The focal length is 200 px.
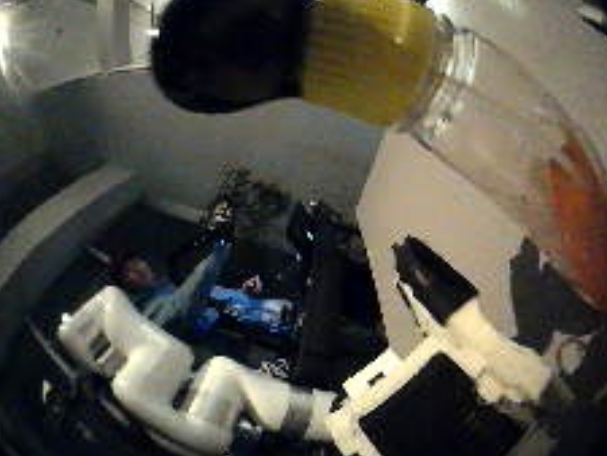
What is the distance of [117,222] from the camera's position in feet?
7.68

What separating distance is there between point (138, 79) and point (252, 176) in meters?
1.89

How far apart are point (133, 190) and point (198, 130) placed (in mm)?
1733

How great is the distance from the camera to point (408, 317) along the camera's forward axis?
0.26 metres

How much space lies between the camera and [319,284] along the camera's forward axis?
0.64m

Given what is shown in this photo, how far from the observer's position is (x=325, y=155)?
1.83 meters

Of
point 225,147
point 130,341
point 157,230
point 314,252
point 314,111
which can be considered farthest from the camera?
point 157,230

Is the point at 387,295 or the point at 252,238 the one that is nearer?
the point at 387,295

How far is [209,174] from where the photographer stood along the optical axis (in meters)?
2.21

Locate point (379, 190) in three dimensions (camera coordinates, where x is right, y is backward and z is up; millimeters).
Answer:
(225, -582, 111)

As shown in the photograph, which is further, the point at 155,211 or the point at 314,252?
the point at 155,211

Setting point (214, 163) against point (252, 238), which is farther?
point (252, 238)

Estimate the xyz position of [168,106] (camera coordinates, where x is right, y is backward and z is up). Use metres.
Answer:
(-1.487, -1.756, 1.336)

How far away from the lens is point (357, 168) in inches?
72.55

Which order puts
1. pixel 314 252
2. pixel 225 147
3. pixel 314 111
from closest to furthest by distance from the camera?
pixel 314 252
pixel 314 111
pixel 225 147

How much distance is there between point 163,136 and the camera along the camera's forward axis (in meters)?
2.00

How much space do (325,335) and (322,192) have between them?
5.689 feet

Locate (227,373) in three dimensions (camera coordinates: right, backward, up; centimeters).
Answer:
(-12.5, -28.6, -24.7)

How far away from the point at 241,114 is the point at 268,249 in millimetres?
1624

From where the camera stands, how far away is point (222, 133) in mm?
1867

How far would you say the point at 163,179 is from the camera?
7.961 ft

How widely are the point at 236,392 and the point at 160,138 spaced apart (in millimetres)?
2763

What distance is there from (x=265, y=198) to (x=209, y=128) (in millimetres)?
980
